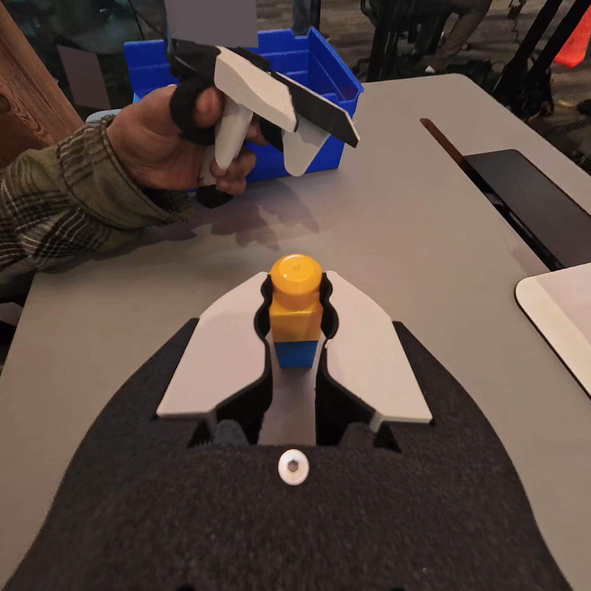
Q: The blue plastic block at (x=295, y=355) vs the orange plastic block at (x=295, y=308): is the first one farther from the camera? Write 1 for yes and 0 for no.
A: 1
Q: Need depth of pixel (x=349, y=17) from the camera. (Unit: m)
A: 2.980 m
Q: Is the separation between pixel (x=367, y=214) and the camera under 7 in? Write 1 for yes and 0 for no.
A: 0
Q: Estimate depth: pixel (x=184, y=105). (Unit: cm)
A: 15.7 cm
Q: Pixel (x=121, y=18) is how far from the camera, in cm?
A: 170.5 cm
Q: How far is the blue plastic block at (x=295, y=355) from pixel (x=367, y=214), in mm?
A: 230 mm
